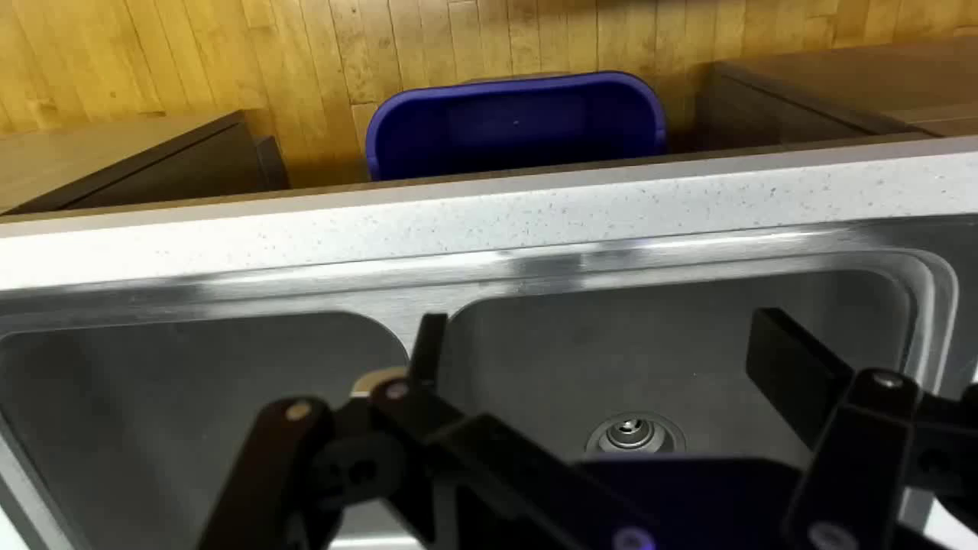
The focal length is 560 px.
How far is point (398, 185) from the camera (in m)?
0.419
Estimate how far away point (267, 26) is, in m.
1.136
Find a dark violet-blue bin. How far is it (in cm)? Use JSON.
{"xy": [503, 85], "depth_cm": 70.9}
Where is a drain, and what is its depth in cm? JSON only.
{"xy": [632, 432], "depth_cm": 62.6}
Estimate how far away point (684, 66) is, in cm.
115.0
